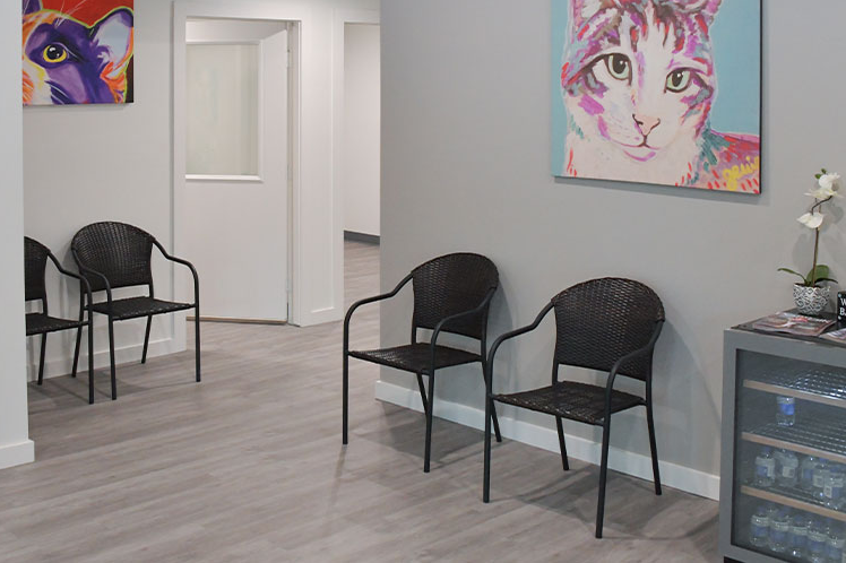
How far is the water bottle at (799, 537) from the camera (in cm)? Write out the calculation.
Edges: (799, 518), (796, 560)
Real span ≈ 12.5 cm
Span in the image = √((799 − 796)² + (560 − 518)²) = 42 px
Focal length ≈ 1070 px
Depth = focal length × real span ÷ span in the image = 1070 × 12.5 ÷ 42 = 318.5 cm
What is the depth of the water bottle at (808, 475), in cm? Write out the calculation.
Edges: (810, 455), (804, 493)
Real span ≈ 11.4 cm
Span in the image = √((810 − 804)² + (493 − 455)²) = 38 px
Depth = focal length × real span ÷ span in the image = 1070 × 11.4 ÷ 38 = 321.0 cm
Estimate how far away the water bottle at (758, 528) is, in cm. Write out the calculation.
Edges: (760, 508), (758, 548)
Real span ≈ 12.3 cm
Span in the image = √((760 − 758)² + (548 − 508)²) = 40 px
Depth = focal length × real span ÷ span in the image = 1070 × 12.3 ÷ 40 = 329.0 cm
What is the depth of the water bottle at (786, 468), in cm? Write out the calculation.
Edges: (787, 450), (789, 487)
Real span ≈ 11.4 cm
Span in the image = √((789 − 787)² + (487 − 450)²) = 37 px
Depth = focal length × real span ÷ span in the image = 1070 × 11.4 ÷ 37 = 329.7 cm
